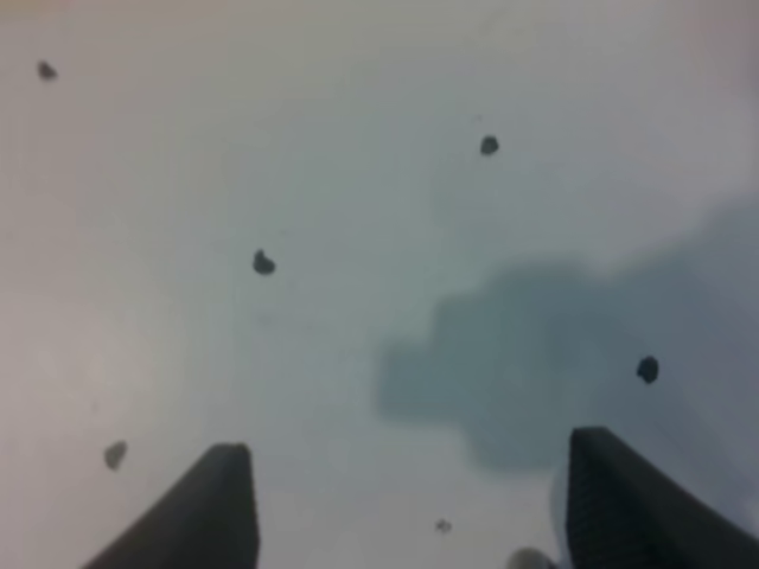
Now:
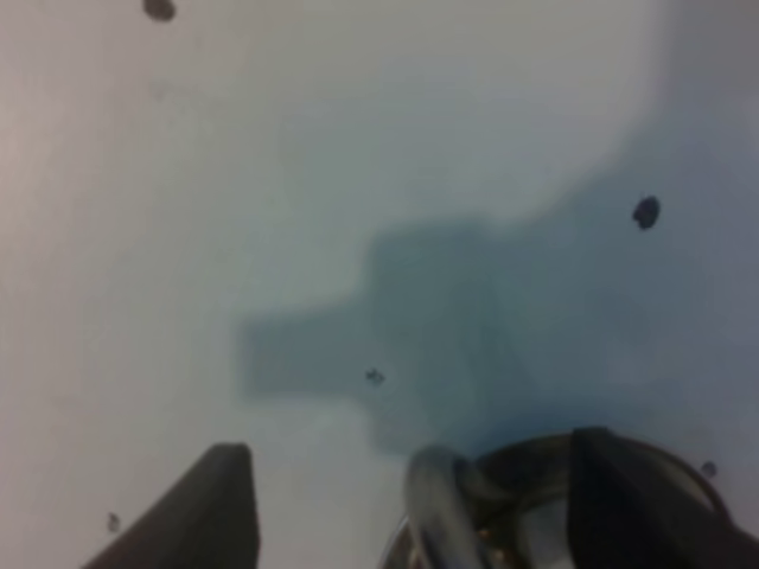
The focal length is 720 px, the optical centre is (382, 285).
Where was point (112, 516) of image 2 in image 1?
out of view
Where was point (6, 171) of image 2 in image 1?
[152, 386]
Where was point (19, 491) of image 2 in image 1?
out of view
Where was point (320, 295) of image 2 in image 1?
[385, 457]
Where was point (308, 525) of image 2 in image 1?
out of view
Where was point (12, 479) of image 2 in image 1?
out of view
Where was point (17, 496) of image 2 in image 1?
out of view
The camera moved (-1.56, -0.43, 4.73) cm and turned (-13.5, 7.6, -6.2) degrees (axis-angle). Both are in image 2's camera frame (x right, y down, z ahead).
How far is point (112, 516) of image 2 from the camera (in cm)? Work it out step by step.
In image 1: out of view, so can't triangulate
Depth ≈ 17.2 cm
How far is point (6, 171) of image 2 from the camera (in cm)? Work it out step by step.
In image 1: (152, 386)
Lens distortion: small
With the camera's turn undone = (152, 386) rotated by (13.5, -7.6, 6.2) degrees = (41, 184)
Parallax in x = 41 - 6 = 35 px
Pixels from centre = 41 - 382 = -341 px
Depth = (focal length · move right - pixels from centre · move ahead) / parallax = (720 · (-1.56) - (-341) · 4.73) / 35 = (-1123.2 - (-1612.93)) / 35 = 489.73 / 35 = 14.0 cm
